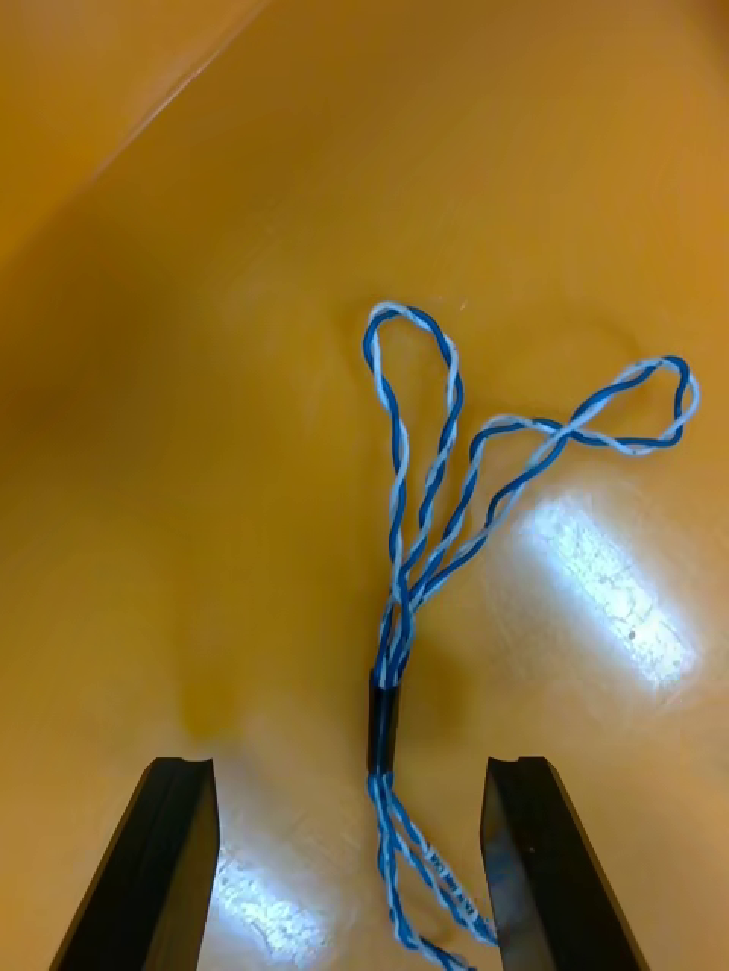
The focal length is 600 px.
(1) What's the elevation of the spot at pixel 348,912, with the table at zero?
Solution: Roughly 0 mm
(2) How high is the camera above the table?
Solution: Roughly 99 mm
